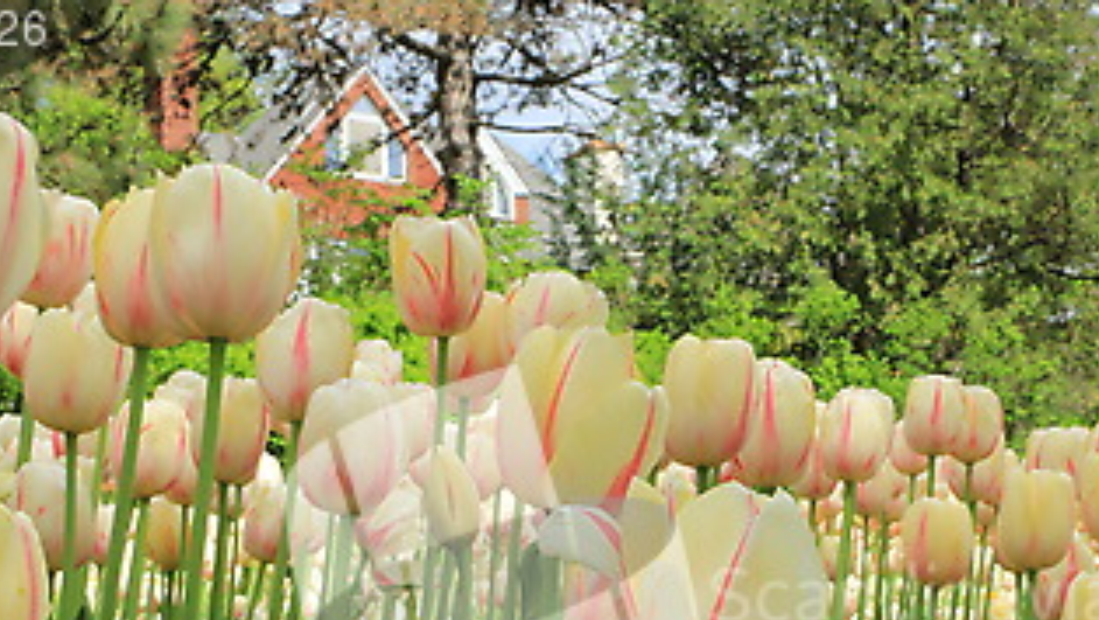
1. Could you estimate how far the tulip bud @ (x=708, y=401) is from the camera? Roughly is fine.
1107 millimeters
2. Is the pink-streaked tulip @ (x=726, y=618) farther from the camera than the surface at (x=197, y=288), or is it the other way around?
The surface at (x=197, y=288)
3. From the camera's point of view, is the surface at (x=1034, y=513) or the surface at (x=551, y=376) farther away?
The surface at (x=1034, y=513)
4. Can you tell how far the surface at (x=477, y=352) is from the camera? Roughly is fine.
1234 millimeters
